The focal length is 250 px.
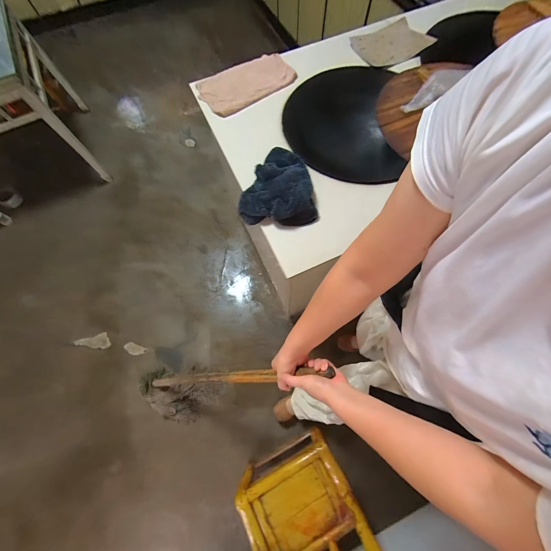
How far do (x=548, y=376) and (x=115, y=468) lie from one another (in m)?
1.620

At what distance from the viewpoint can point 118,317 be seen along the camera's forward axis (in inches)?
53.22

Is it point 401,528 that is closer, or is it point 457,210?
point 457,210

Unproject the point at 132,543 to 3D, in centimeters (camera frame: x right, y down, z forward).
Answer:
(-62.7, 117.5, 109.9)

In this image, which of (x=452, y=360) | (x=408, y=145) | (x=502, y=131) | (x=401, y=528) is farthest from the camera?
(x=401, y=528)

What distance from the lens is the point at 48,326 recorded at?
1.349 m

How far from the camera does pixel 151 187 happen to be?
5.440 ft

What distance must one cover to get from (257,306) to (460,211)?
1224 mm

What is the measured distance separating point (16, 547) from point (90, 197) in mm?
1862

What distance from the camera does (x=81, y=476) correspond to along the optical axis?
1187mm

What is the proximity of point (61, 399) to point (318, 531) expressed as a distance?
132.5 centimetres

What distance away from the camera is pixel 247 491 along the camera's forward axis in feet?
2.850

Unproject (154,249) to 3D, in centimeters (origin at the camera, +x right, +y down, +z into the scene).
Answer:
(-73.4, -15.6, 151.9)

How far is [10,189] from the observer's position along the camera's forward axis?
151.7cm

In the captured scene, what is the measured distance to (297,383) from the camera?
1.597 feet

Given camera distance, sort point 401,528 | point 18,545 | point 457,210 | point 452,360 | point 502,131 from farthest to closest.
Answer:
point 18,545, point 401,528, point 452,360, point 457,210, point 502,131

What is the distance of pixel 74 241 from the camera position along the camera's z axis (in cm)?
172.2

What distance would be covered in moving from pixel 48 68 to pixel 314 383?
2501 mm

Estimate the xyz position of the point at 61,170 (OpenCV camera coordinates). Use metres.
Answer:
(-1.310, -0.644, 1.531)

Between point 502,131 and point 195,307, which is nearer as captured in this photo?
point 502,131

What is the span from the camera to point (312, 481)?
87.7 centimetres

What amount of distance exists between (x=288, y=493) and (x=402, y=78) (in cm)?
141.5

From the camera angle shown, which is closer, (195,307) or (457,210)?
(457,210)
